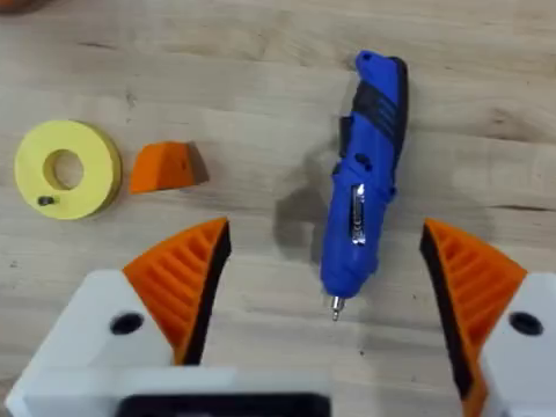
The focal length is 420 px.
Planning a pinch grasp: is the screwdriver seen at <360, 180> narrower than the 3 cm finger gap?
No
Can you tell how far the screwdriver seen at <360, 180> is from the camera?
Close to 34.7 cm.
Measure longest side of the screwdriver seen at <360, 180>.
It's 22.4 cm long.
depth from camera for the disc seen at <66, 169>
It's roughly 39.2 cm from the lens.
